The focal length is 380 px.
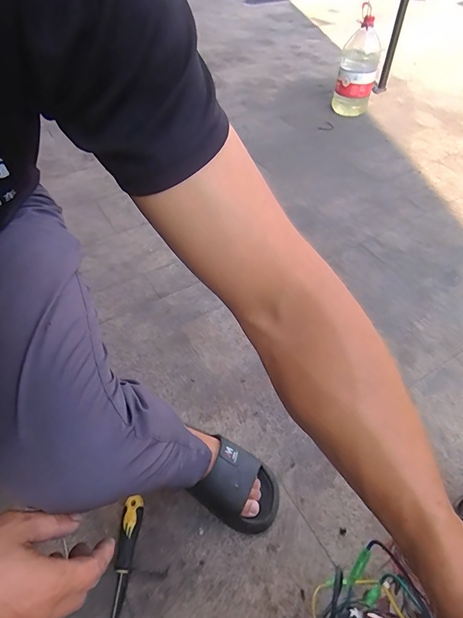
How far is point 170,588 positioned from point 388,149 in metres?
1.523

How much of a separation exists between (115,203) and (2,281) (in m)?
0.933

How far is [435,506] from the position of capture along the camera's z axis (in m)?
0.242

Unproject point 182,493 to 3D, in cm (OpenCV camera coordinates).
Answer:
(-8.7, 32.6, 67.6)

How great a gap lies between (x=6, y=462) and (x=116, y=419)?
84 mm

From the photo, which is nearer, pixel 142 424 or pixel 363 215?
pixel 142 424

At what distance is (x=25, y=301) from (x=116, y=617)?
1.627 ft

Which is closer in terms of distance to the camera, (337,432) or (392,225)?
(337,432)

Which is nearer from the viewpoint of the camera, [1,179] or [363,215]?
[1,179]

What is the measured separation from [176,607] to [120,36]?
0.693m

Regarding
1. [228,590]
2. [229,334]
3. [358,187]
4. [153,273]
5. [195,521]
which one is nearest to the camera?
[228,590]

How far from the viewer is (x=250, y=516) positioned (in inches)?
25.02

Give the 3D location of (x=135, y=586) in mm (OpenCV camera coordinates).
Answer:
(-147, 423, 582)

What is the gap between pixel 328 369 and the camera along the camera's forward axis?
0.248 meters

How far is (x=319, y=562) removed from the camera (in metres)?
0.614

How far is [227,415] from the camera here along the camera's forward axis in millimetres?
769

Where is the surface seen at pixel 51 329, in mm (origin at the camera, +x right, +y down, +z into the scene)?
(-161, 18, 341)

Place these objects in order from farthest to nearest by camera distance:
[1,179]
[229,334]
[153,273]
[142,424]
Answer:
[153,273]
[229,334]
[142,424]
[1,179]

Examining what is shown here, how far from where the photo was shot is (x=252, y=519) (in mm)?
630

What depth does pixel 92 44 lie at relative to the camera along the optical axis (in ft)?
0.578

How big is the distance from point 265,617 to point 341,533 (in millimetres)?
173

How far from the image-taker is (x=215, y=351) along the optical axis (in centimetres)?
86.7

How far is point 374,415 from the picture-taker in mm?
247
